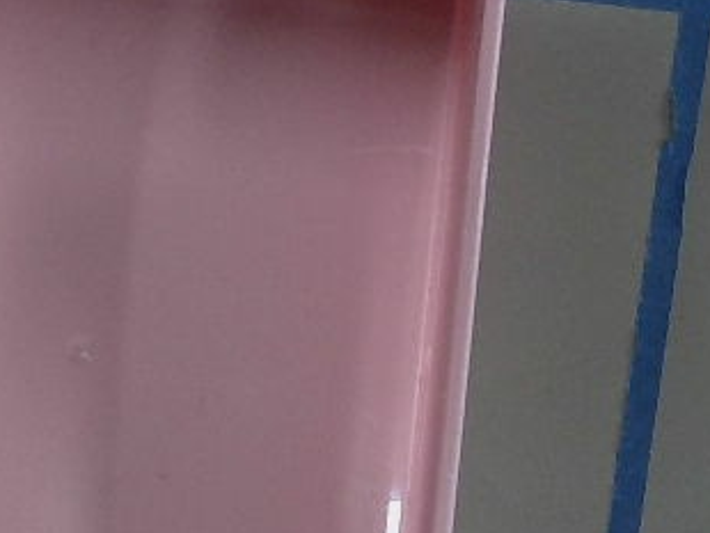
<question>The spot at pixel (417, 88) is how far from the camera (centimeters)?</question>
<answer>roughly 33.6 centimeters</answer>
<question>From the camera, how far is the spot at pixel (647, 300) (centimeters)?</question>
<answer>roughly 33.9 centimeters</answer>
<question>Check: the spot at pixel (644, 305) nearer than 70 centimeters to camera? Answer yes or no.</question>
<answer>yes</answer>
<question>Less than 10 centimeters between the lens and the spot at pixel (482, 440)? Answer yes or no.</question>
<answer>no</answer>
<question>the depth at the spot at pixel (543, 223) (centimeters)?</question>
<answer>roughly 33.9 centimeters</answer>
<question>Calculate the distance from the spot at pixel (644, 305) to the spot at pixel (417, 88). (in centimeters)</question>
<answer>roughly 10.0 centimeters</answer>
